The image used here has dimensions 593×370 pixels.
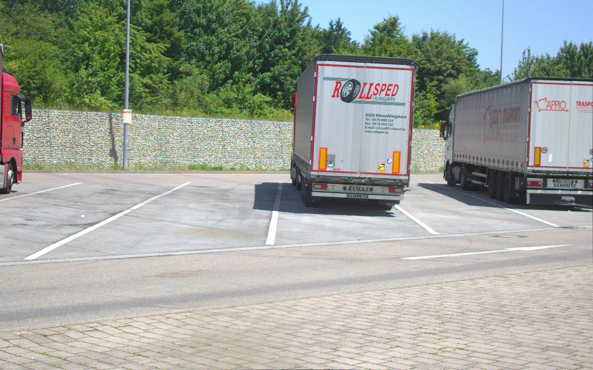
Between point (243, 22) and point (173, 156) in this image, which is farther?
point (243, 22)

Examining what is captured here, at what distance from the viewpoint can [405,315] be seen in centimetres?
959

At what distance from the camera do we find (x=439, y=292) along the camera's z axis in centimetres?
1121

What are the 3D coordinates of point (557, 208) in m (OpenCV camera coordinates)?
(8.20, 0.85, 32.96)

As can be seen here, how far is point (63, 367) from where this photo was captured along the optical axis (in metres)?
6.99

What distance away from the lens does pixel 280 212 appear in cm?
2637

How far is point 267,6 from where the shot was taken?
61.9 metres

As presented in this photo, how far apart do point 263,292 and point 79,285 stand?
218 cm

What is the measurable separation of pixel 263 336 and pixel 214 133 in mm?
44388

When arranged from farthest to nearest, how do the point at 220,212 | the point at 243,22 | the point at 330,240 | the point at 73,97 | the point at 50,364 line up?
the point at 243,22
the point at 73,97
the point at 220,212
the point at 330,240
the point at 50,364

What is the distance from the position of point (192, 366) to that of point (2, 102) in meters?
21.7

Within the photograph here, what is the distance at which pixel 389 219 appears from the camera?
25.9 meters

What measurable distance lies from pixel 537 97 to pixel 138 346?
26.0m

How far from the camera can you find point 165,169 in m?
48.4

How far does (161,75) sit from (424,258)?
3770cm

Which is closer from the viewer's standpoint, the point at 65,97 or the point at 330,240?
the point at 330,240

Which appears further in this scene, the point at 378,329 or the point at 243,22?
the point at 243,22

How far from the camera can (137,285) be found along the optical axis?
41.0 ft

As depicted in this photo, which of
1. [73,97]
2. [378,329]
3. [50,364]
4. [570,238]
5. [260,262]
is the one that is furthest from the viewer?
[73,97]

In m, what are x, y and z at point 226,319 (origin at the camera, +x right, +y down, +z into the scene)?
(-0.58, 1.18, 9.03)

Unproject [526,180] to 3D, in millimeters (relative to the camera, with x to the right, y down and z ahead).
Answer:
(7365, -14, 33544)

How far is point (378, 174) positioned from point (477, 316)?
17.2 metres

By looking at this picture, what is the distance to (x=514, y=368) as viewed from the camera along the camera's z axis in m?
7.32
